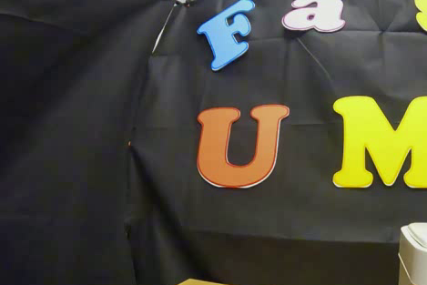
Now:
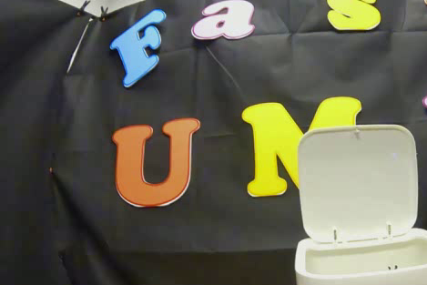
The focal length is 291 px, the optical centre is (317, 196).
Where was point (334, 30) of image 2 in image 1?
[423, 31]
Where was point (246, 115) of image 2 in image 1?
[337, 106]
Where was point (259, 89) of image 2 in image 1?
[352, 83]
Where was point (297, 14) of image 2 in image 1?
[386, 13]
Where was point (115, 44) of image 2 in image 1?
[202, 28]
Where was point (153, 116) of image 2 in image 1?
[241, 100]
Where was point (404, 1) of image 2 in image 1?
out of view
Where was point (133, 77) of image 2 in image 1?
[221, 62]
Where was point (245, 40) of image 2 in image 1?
[336, 34]
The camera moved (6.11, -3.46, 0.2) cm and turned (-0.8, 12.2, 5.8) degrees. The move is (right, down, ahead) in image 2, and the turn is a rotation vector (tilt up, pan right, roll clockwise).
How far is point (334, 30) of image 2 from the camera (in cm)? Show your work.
Match in image 1: (423, 31)
Lens distortion: too large to triangulate
Depth by eye ≈ 80.1 cm
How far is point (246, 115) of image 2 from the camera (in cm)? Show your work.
Match in image 1: (337, 106)
Lens distortion: too large to triangulate
Depth by eye ≈ 76.1 cm
